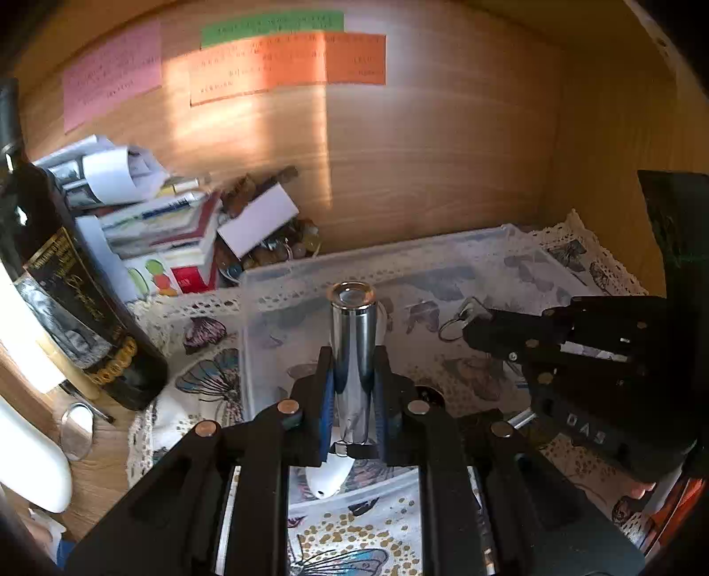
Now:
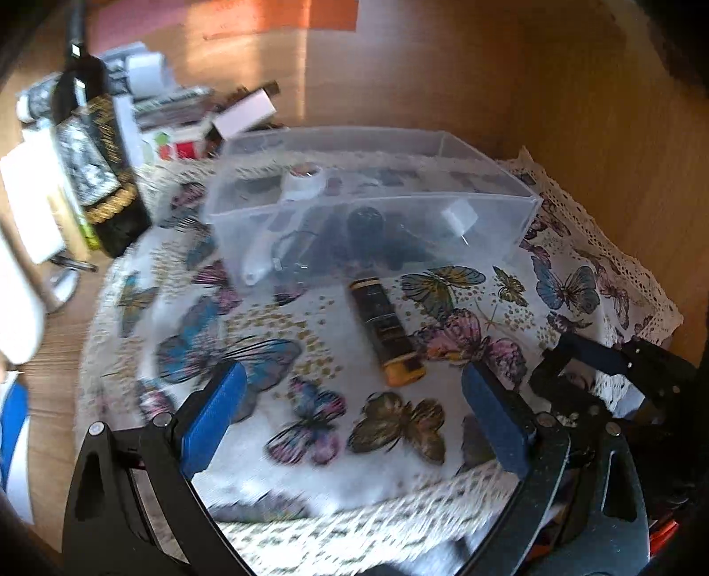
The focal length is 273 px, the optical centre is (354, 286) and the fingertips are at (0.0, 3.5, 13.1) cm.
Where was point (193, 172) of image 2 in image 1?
[204, 304]
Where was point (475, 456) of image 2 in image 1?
out of view
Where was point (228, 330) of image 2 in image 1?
[303, 546]
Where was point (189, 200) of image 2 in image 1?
[206, 342]
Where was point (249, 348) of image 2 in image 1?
[331, 559]
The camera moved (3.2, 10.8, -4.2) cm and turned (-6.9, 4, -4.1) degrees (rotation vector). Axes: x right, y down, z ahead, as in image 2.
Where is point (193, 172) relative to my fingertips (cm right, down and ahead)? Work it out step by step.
Match in image 1: (204, 304)
Lens distortion: too large to triangulate
Depth by eye: about 24.3 cm
Right of the camera: about -17.8 cm
Down from the camera: about -12.6 cm
From the fingertips = (right, down, depth) - fingertips = (-17.8, -12.6, 24.3) - (0.0, 3.5, 13.1) = (-17.8, -16.1, 11.2) cm
Between the fingers? no
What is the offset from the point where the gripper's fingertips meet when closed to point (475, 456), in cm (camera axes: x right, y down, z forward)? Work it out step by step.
Match in image 1: out of view, so can't triangulate
Depth by eye: about 11.8 cm
Right of the camera: about 6.7 cm
Down from the camera: about 9.4 cm
From the fingertips = (right, down, depth) - fingertips = (6.7, 9.4, 11.8) - (0.0, 3.5, 13.1) = (6.7, 5.9, -1.3) cm
Between the fingers? no
